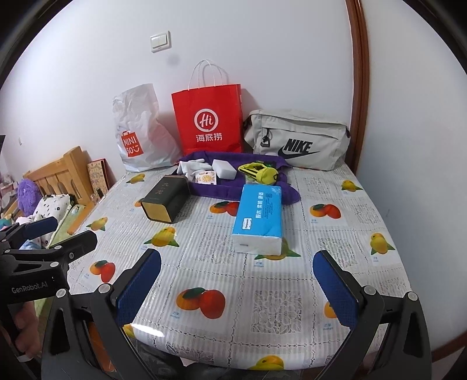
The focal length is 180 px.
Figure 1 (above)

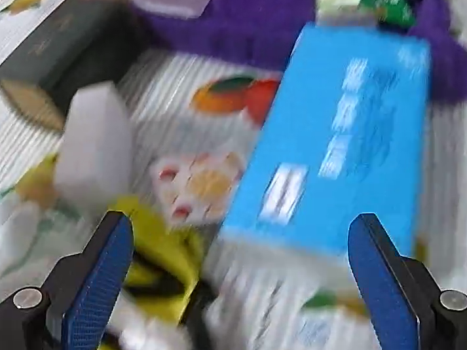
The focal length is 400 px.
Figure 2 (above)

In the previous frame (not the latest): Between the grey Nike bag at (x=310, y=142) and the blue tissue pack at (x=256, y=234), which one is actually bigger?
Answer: grey Nike bag
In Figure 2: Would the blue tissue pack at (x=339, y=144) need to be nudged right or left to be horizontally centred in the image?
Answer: left
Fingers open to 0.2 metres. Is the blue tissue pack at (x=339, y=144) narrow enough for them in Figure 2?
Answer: Yes
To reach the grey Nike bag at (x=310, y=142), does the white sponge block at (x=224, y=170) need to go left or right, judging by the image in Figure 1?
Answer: right
